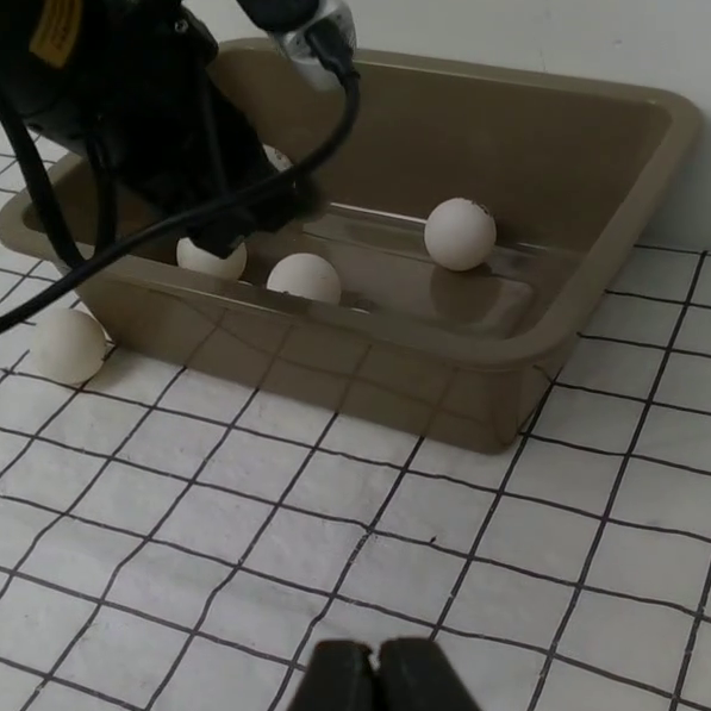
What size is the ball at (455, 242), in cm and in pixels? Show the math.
True size ~ 3.9 cm
Endpoints: (443, 267), (474, 204)
Size in pixels = sqrt((474 - 443)**2 + (267 - 204)**2) = 70 px
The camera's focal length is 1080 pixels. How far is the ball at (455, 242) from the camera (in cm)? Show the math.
Depth = focal length * true size / size in pixels = 1080 * 3.9 / 70 = 60.2 cm
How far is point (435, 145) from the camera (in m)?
0.63
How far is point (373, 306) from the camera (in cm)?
61.7
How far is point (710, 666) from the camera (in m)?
0.42
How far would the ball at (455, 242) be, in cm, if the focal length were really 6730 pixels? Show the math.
Depth = focal length * true size / size in pixels = 6730 * 3.9 / 70 = 375.0 cm
